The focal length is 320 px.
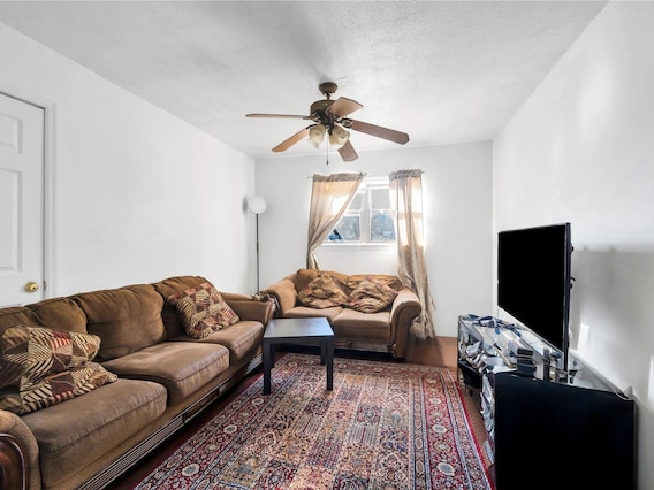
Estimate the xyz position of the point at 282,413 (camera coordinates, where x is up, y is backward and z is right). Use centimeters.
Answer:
(-123, -229, -32)

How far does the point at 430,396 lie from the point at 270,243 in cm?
316

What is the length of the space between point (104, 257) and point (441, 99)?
317 centimetres

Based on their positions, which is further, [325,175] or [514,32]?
[325,175]

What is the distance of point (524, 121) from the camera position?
9.52ft

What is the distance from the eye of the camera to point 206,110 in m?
3.11

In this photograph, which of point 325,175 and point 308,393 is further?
point 325,175

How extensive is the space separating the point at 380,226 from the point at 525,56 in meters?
2.63

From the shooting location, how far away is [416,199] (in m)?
4.21

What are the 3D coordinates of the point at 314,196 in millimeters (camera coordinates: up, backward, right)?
(708, -4596, -172)

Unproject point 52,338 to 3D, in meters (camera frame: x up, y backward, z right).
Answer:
(-0.51, -1.74, -1.50)

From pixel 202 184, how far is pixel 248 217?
1113 millimetres

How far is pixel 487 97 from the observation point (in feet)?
9.19

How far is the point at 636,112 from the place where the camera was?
141cm

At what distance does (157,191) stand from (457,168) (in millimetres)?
3572

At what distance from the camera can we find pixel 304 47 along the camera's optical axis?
205cm

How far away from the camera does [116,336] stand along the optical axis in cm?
223

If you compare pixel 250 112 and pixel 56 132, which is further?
pixel 250 112

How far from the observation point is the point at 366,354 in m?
3.48

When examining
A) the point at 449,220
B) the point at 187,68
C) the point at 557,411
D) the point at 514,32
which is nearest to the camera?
the point at 557,411

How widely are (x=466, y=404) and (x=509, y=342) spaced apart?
27.1 inches

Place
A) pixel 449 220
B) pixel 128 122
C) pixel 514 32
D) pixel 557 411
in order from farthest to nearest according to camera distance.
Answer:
pixel 449 220 > pixel 128 122 > pixel 514 32 > pixel 557 411

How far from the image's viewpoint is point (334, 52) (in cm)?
210
